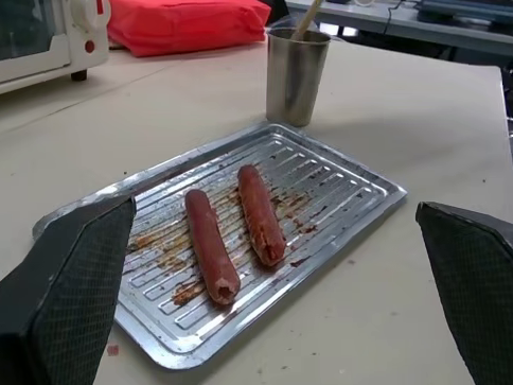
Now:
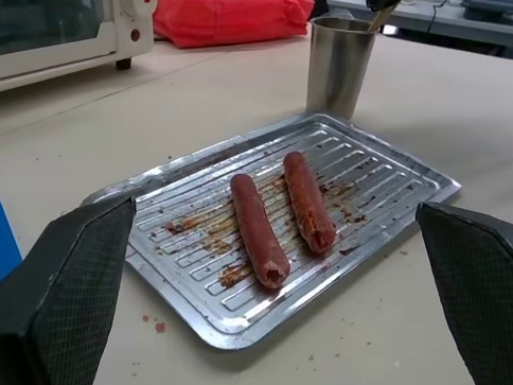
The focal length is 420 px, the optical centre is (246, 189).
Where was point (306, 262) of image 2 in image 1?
[258, 275]
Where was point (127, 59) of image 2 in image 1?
[83, 71]
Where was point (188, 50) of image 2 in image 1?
[145, 59]
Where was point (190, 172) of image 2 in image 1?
[145, 188]
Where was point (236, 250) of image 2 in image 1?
[191, 267]
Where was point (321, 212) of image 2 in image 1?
[272, 226]
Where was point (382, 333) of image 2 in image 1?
[329, 343]
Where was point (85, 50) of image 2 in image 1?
[37, 63]
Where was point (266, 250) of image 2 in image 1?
[217, 267]
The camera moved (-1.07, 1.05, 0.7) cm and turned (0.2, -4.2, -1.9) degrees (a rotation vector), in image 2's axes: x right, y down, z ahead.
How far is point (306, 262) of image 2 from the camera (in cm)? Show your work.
Same point in image 1: (258, 275)
Lens distortion: small
Without the rotation = (258, 275) rotated by (-0.2, 4.2, 1.9) degrees = (286, 278)
Disparity in x = 286 − 306 = -20 px
Pixels from centre = 286 − 246 = 40 px
Depth = (focal length × move right − pixels from centre × move ahead) / disparity = (420 × (-1.07) − 40 × 0.7) / (-20) = (-449.4 − 28) / (-20) = -477.4 / (-20) = 23.9 cm
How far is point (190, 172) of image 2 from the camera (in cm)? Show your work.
Same point in image 1: (145, 188)
Lens distortion: small
Without the rotation = (145, 188) rotated by (-0.2, 4.2, 1.9) degrees = (177, 187)
Disparity in y = 187 − 172 = 15 px
Pixels from centre = 187 − 189 = -2 px
Depth = (focal length × move down − pixels from centre × move ahead) / disparity = (420 × 1.05 − (-2) × 0.7) / 15 = (441 − (-1.4)) / 15 = 442.4 / 15 = 29.5 cm
